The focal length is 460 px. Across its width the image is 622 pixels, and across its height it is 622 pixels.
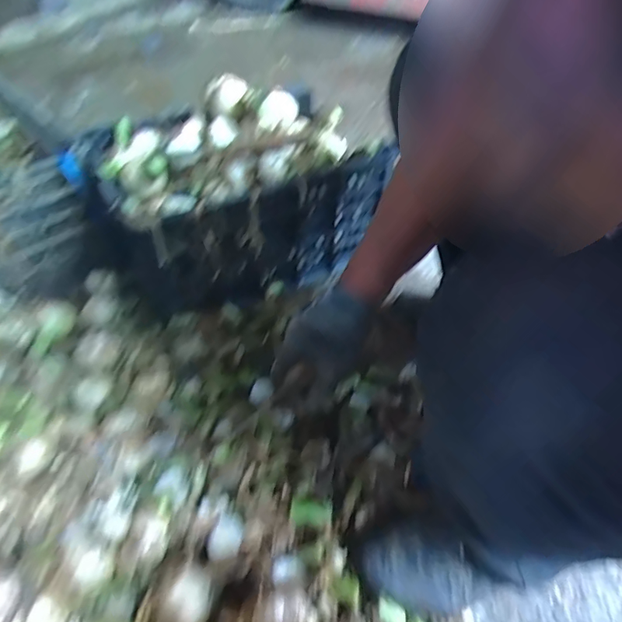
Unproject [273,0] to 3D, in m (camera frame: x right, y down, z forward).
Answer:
(-0.175, -1.445, 2.138)

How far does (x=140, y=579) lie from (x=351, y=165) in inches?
24.22

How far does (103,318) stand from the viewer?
726 mm

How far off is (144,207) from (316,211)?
0.265 meters

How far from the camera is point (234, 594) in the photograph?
0.471 m

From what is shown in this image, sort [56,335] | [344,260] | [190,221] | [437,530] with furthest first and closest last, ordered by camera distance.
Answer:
[344,260], [56,335], [190,221], [437,530]

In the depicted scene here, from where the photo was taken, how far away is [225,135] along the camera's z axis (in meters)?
0.751

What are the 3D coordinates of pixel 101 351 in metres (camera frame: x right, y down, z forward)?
(-0.295, 0.057, 0.647)

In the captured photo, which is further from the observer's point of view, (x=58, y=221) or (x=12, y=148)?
(x=12, y=148)

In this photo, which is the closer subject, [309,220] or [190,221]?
[190,221]

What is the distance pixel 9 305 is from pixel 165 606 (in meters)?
0.547

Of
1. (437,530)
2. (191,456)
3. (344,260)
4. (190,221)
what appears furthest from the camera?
(344,260)

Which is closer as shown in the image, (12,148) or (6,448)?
(6,448)

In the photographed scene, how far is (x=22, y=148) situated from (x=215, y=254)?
54.1cm

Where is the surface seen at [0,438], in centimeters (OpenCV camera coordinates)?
(-29.9, 12.3, 44.2)

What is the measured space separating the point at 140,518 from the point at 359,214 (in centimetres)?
57.3

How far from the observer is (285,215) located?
0.712m

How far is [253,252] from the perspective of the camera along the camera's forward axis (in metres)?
0.717

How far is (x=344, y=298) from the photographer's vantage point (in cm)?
48.4

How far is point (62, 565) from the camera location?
18.05 inches

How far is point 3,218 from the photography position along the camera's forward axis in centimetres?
68.1

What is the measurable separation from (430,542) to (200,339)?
0.435 metres

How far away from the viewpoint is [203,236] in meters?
0.643
